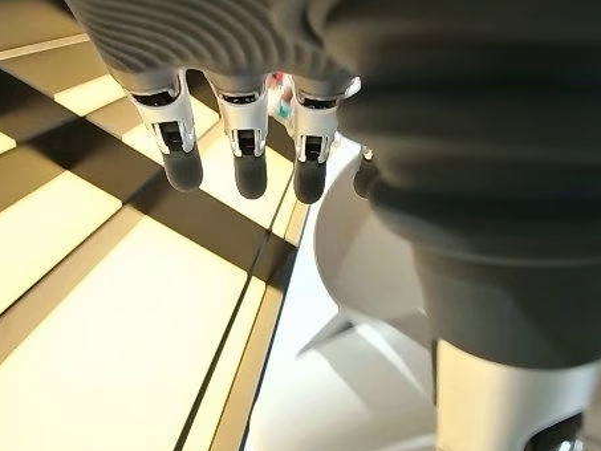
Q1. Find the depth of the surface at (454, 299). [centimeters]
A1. approximately 6.8 cm

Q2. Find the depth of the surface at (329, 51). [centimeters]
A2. approximately 6.6 cm

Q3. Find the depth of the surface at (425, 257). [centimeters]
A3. approximately 6.8 cm

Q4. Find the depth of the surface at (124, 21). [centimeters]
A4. approximately 8.1 cm

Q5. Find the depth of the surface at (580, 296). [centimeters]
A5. approximately 6.1 cm

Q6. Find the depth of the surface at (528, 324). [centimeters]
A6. approximately 6.4 cm

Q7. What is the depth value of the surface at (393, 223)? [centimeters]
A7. approximately 6.6 cm

